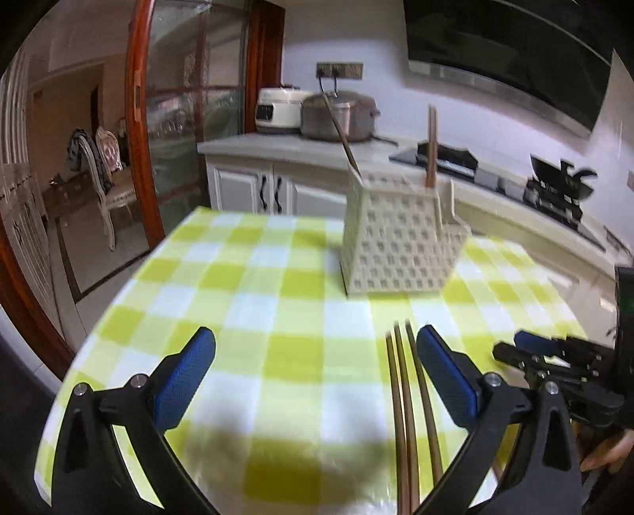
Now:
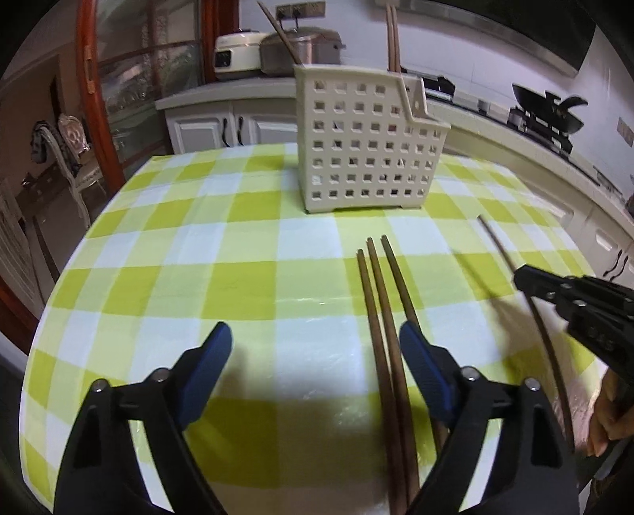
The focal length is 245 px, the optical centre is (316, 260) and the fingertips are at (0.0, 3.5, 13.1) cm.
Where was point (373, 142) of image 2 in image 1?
[408, 245]
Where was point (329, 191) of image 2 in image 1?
[368, 280]
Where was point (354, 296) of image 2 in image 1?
[382, 370]
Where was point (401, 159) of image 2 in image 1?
[429, 260]
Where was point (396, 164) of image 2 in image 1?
[424, 264]
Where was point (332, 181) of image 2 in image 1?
[371, 273]
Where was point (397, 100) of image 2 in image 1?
[432, 213]
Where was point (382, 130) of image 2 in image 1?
[416, 236]
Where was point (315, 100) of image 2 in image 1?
[368, 211]
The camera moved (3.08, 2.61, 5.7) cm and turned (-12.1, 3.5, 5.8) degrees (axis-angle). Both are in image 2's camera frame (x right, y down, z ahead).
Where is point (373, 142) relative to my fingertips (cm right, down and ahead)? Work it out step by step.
Match in image 1: (408, 245)
Lens distortion: too large to triangulate
Depth ≈ 20.1 cm
Right of the camera ≈ 5.2 cm
Down from the camera ≈ -10.9 cm
From the fingertips = (right, down, depth) - fingertips = (5.2, -10.9, 20.1) - (0.0, 3.5, 13.1) = (5.2, -14.4, 7.0) cm
Would closing now pinch that exact spot? no
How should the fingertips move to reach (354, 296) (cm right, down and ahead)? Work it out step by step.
Match in image 1: (382, 370)
Lens distortion: too large to triangulate
Depth ≈ 18.4 cm
Right of the camera = (x - centre x) · depth / focal length = (354 - 316) · 18.4 / 245 = 2.9 cm
Down from the camera = (y - centre y) · depth / focal length = (296 - 260) · 18.4 / 245 = 2.7 cm
From the fingertips = (right, down, depth) - fingertips = (2.9, 2.7, 18.4) - (0.0, 3.5, 13.1) = (2.9, -0.8, 5.3) cm
Would closing now pinch that exact spot? no
